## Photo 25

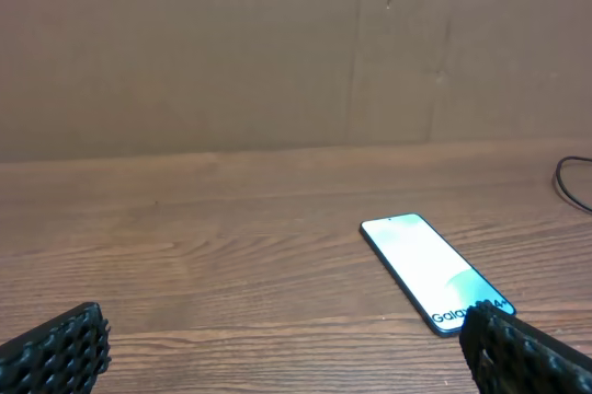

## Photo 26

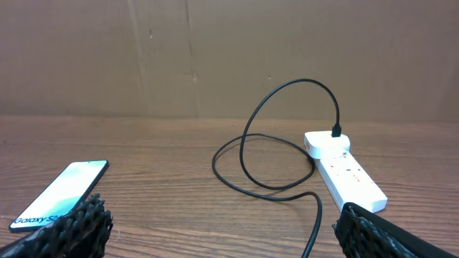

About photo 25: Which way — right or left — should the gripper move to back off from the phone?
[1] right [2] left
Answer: 2
